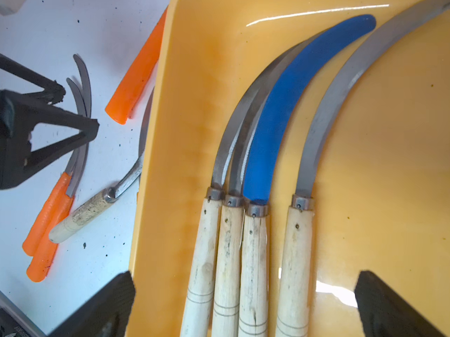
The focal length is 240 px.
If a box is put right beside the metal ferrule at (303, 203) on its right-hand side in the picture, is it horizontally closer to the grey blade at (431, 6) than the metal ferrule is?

yes

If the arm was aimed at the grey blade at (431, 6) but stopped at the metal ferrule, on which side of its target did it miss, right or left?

left

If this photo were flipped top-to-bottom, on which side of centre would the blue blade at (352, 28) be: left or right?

right

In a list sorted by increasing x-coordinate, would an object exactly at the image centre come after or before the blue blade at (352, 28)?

before

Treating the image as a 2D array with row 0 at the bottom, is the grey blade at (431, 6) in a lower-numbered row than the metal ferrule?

no

